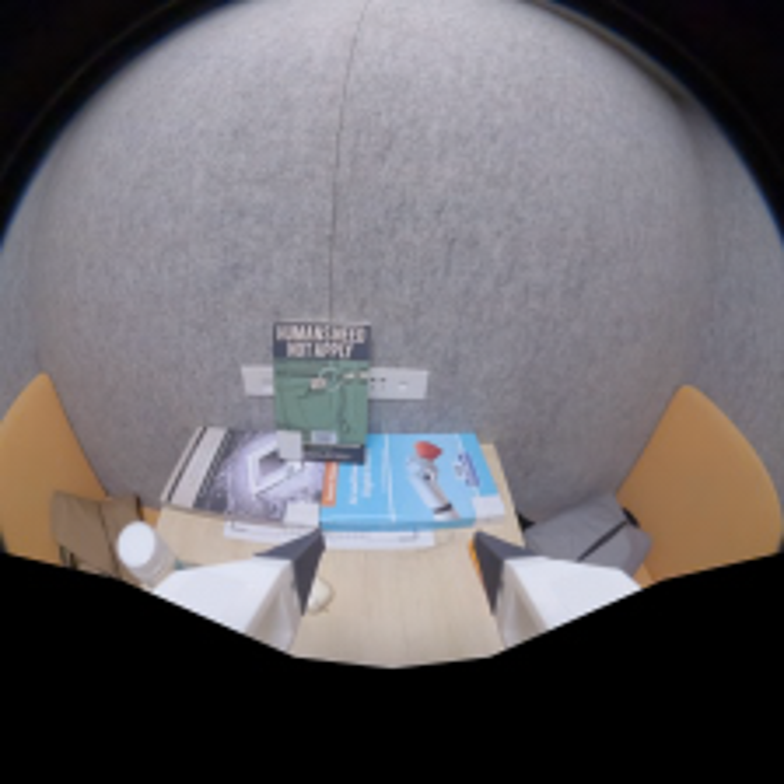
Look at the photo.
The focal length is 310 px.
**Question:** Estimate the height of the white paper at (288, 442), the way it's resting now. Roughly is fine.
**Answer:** It's 7 cm tall.

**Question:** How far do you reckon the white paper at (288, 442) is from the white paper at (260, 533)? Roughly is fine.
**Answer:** Roughly 15 cm.

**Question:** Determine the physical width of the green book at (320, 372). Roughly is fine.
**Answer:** Looks like 13 cm.

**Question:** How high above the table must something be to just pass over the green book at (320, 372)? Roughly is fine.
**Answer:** It reaches 22 cm.

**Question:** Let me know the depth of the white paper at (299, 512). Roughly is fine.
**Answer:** Roughly 37 cm from the viewpoint.

